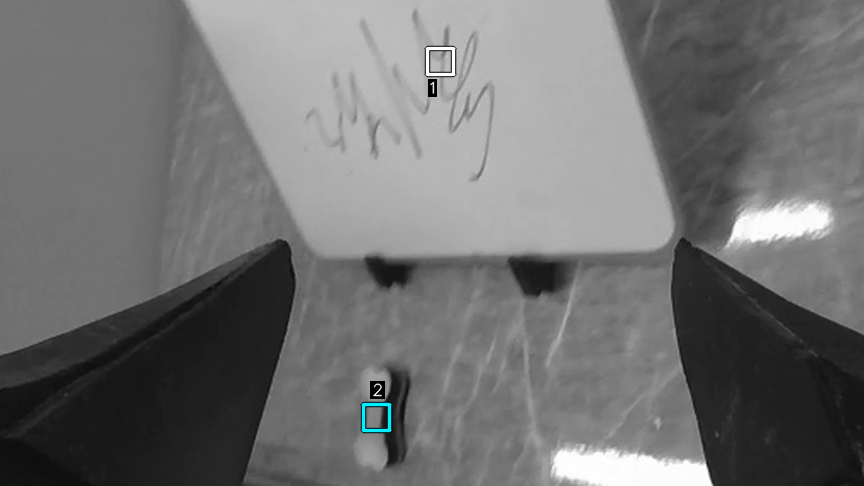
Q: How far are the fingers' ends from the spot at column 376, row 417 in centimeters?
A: 40.6 cm
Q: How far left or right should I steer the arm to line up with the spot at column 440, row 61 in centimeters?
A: 3.4 cm left
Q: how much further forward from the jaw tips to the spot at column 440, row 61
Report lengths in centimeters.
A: 22.5 cm
